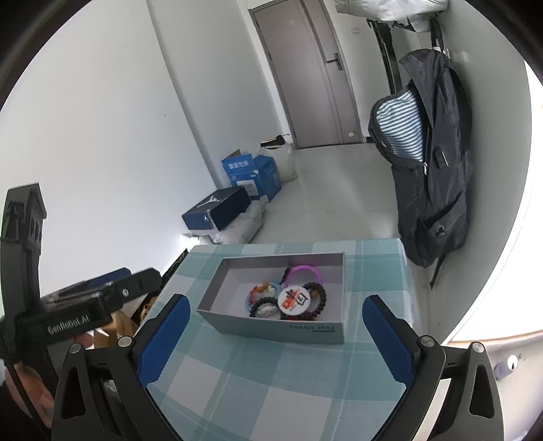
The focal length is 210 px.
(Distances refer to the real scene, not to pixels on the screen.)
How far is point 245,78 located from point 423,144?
1.939 metres

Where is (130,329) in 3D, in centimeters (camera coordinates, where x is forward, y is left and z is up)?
(67.8, 64.1, -41.0)

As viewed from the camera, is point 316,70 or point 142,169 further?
point 316,70

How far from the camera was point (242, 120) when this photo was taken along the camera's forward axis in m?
1.614

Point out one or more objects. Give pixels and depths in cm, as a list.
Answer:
- box (272,327): 21.5 cm
- badge (294,299): 26.0 cm

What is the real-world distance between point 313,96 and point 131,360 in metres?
2.517

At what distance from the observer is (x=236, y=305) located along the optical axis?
30.7cm

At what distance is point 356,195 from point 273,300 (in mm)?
1151

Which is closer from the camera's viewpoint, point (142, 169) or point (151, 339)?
point (151, 339)

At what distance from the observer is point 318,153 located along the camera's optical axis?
81.50 inches

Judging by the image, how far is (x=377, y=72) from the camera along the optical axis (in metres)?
1.438

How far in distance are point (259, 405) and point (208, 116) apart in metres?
1.595

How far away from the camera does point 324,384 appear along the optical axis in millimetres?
183

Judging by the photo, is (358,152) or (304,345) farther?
(358,152)

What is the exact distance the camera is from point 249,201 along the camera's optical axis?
126.8 centimetres

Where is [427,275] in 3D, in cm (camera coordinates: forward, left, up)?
(62.0, -55.7, -14.8)

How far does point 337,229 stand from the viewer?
1052mm

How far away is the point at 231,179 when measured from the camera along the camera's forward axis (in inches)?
57.83
